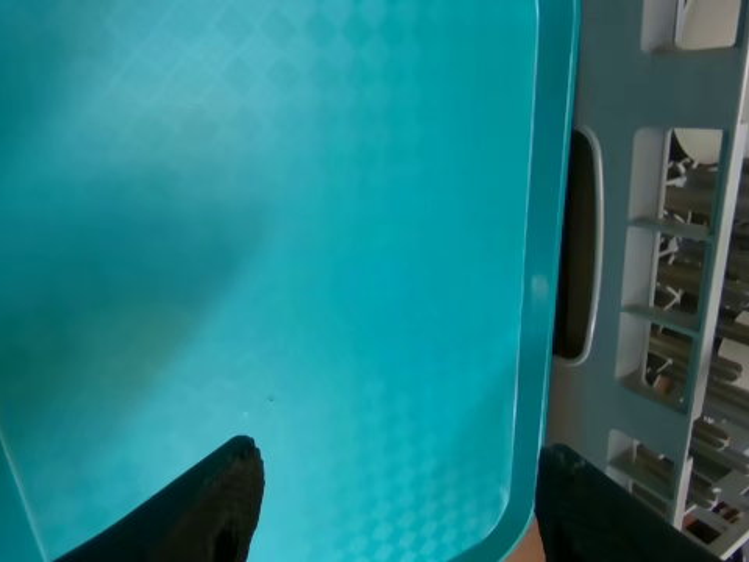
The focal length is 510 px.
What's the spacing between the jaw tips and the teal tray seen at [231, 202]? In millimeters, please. 153
